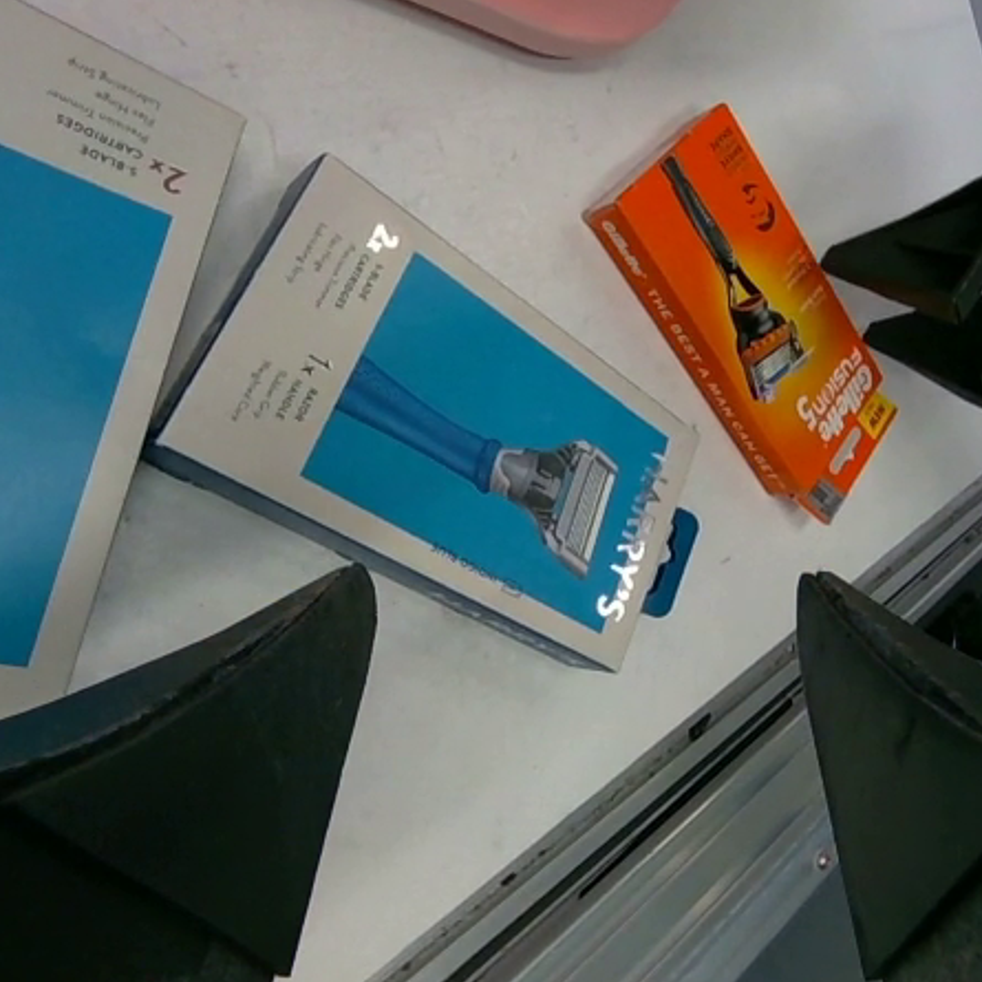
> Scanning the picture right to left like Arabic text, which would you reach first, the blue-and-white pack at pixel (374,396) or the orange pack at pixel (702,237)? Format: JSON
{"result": "the orange pack"}
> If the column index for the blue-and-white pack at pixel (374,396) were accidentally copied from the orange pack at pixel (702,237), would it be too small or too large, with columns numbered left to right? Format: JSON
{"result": "too large"}
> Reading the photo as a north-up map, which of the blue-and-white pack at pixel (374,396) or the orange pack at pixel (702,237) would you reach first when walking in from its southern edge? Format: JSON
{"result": "the blue-and-white pack"}
